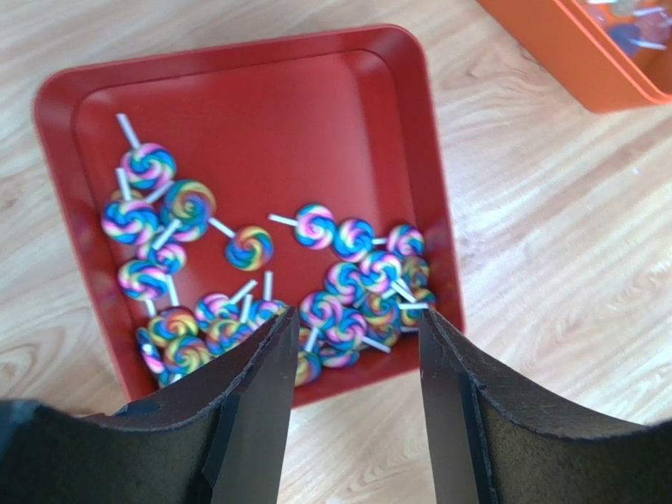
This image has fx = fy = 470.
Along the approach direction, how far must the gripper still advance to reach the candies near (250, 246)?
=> 11.0 cm.
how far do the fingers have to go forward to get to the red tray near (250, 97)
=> 16.8 cm.
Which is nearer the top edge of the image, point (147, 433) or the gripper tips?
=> The gripper tips.
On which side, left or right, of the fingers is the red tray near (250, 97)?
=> Left.
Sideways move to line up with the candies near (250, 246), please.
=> Left: 6.8 cm.
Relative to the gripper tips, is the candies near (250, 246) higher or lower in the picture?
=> Higher.
